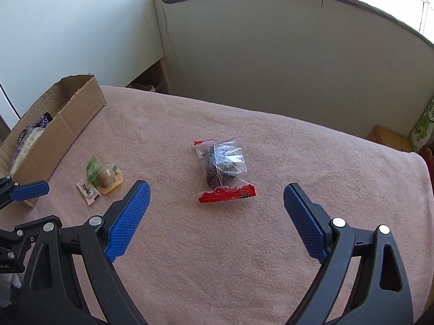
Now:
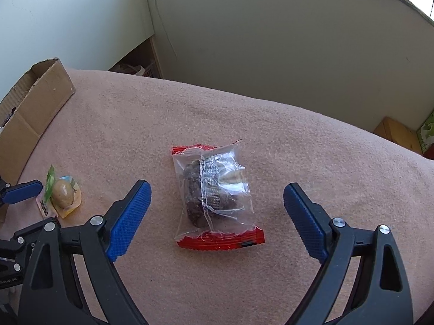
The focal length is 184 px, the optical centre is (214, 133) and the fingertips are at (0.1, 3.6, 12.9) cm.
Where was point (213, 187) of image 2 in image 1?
[223, 158]
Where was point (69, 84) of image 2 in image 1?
[102, 97]
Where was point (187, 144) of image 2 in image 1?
[203, 139]
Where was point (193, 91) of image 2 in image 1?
[205, 105]
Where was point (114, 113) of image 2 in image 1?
[146, 120]
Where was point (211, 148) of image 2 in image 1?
[220, 141]
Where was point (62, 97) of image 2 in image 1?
[96, 106]
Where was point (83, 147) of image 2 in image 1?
[121, 143]
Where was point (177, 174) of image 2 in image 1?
[198, 157]
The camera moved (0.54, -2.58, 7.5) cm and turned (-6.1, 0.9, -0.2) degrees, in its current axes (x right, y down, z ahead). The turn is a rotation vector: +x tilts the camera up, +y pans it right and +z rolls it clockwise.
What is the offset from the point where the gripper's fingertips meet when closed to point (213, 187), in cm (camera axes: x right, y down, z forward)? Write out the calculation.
Same point in image 1: (223, 158)
Lens distortion: small
Corrected for the turn = (223, 158) rotated by (6.1, -0.9, 0.2) degrees = (220, 138)
Disparity in y = 138 - 187 = -49 px
Pixels from centre = 138 - 133 = 5 px
Depth = (focal length · move down - pixels from centre · move ahead) / disparity = (184 · (-2.58) - 5 · 7.5) / (-49) = (-474.72 - 37.5) / (-49) = -512.22 / (-49) = 10.5 cm
Right of the camera = (x - centre x) · depth / focal length = (213 - 214) · 10.5 / 184 = -0.1 cm
Down from the camera = (y - centre y) · depth / focal length = (187 - 133) · 10.5 / 184 = 3.1 cm
From the fingertips = (right, down, depth) - fingertips = (-0.1, 3.1, 10.5) - (0.1, 3.6, 12.9) = (-0.2, -0.5, -2.4) cm
Between the fingers? maybe
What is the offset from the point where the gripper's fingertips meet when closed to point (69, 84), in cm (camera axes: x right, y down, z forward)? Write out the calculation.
Same point in image 1: (102, 97)
Lens distortion: too large to triangulate
Depth by eye ≈ 21.3 cm
Right of the camera ≈ -22.6 cm
Down from the camera ≈ -7.6 cm
From the fingertips = (right, down, depth) - fingertips = (-22.6, -7.6, 21.3) - (0.1, 3.6, 12.9) = (-22.7, -11.2, 8.4) cm
Between the fingers? no
